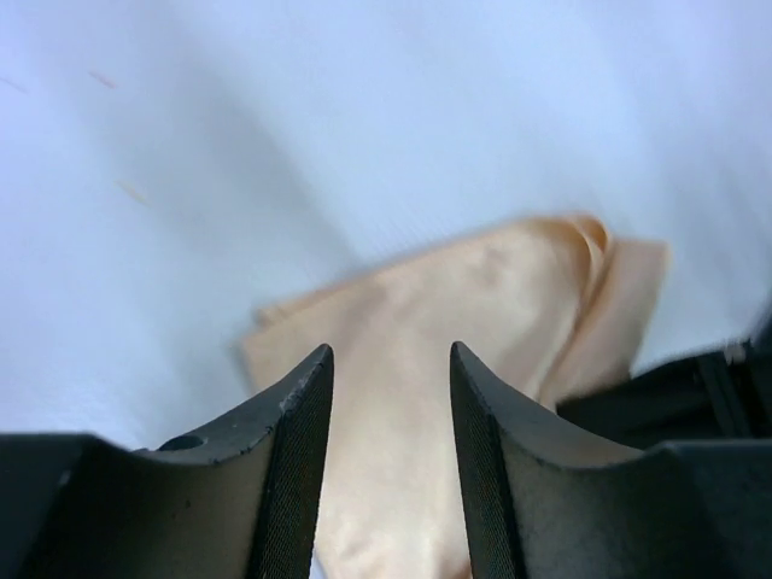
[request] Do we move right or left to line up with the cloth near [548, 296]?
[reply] right
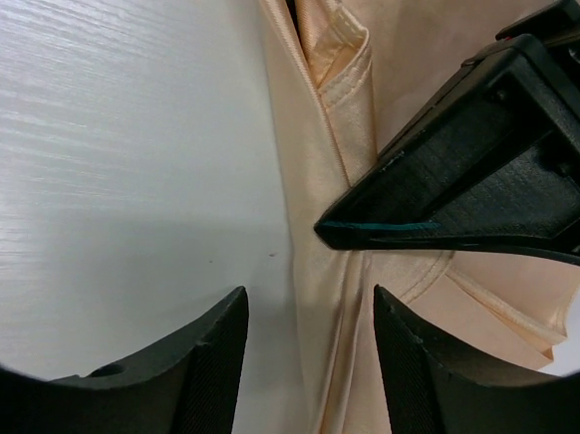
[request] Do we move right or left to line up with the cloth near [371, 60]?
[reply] right
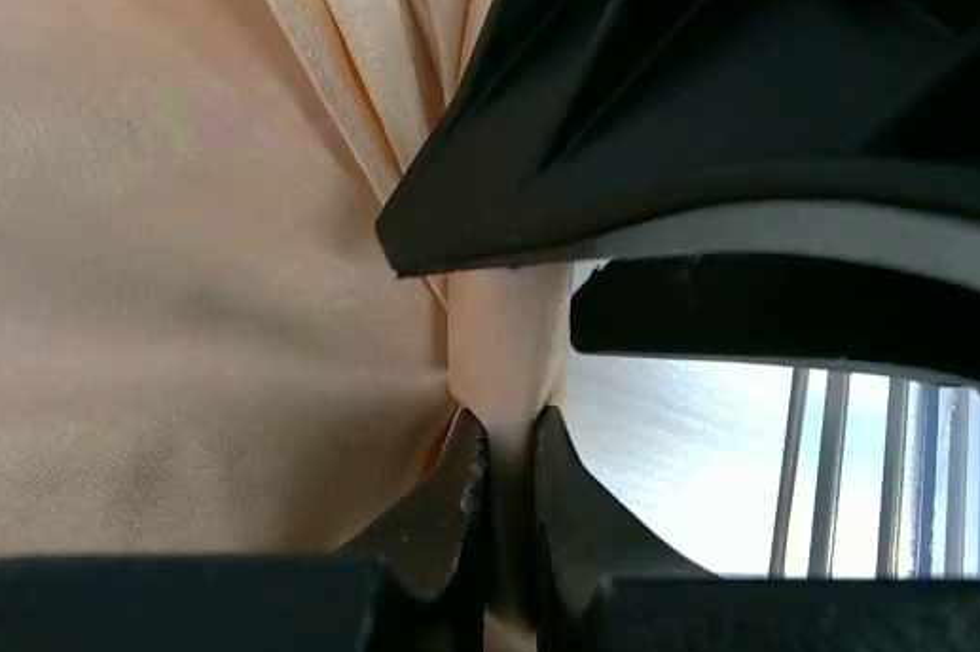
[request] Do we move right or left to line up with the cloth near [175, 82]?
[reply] left
